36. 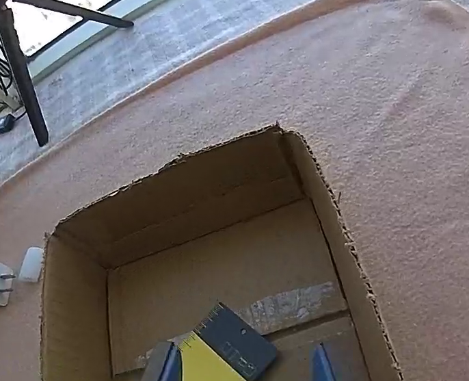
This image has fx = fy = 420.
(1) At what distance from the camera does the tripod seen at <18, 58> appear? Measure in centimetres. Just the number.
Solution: 40.3
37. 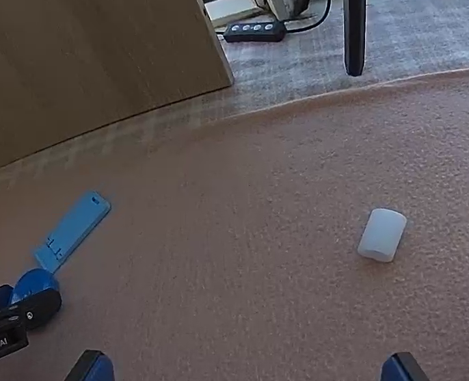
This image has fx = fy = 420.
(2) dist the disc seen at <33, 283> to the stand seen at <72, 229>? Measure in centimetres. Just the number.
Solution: 5.9
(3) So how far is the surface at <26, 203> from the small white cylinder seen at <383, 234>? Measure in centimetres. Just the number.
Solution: 35.3
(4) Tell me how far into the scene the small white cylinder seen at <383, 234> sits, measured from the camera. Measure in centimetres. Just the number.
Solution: 22.6
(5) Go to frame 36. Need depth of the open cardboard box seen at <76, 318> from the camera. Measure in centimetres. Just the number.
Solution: 24.2
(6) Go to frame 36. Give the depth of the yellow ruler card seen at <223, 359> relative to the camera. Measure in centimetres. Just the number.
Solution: 22.1
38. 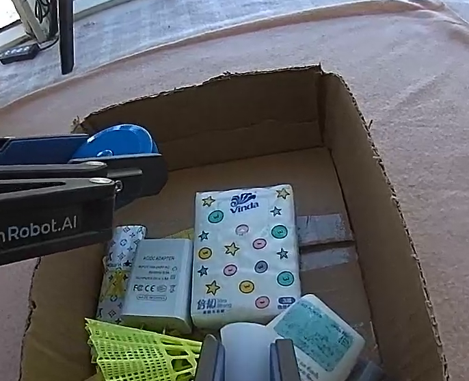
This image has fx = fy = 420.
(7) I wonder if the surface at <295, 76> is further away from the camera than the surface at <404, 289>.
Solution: yes
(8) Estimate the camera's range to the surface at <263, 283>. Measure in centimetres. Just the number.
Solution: 19.8
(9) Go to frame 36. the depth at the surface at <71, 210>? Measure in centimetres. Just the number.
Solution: 35.6
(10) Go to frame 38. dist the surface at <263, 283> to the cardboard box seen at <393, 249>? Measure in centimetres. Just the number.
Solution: 6.4
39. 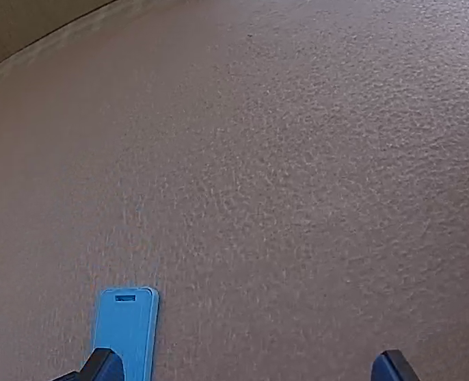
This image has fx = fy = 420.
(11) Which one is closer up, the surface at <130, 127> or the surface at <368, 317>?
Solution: surface at <368, 317>
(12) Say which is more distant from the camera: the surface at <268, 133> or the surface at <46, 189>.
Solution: surface at <46, 189>
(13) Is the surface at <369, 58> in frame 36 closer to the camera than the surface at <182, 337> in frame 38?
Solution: no
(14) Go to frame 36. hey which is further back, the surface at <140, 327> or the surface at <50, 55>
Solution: surface at <50, 55>
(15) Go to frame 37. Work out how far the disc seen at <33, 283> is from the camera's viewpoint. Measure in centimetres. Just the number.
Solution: 30.8
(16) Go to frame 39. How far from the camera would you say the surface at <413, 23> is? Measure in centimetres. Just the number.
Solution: 23.1
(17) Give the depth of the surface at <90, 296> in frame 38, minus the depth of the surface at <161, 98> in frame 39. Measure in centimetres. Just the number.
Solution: -5.2
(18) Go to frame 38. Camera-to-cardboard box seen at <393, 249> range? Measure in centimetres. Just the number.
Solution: 17.6
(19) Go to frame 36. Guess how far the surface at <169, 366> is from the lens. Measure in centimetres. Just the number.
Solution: 10.0
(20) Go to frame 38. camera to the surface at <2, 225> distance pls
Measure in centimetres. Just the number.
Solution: 9.7
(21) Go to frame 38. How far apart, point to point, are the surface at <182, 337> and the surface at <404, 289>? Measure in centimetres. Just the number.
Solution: 11.1
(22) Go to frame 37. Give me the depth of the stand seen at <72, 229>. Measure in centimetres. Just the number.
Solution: 34.2
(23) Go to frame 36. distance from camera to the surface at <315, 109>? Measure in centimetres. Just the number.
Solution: 31.2
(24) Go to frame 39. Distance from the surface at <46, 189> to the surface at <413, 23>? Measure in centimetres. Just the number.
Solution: 27.5
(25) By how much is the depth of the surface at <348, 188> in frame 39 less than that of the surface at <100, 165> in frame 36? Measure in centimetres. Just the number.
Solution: 17.9
